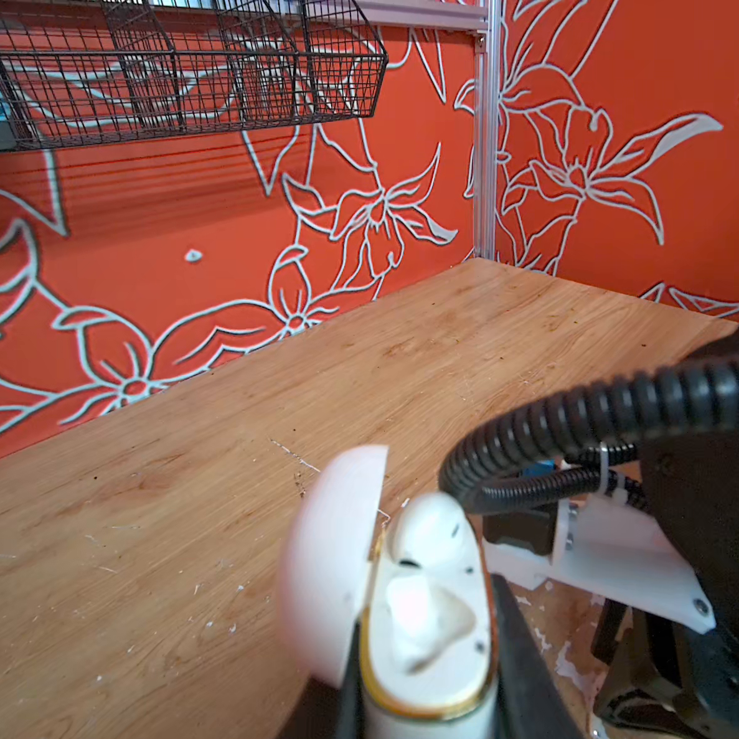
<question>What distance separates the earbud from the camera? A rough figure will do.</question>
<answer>3 in</answer>
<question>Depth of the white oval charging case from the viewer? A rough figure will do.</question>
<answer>3 in</answer>
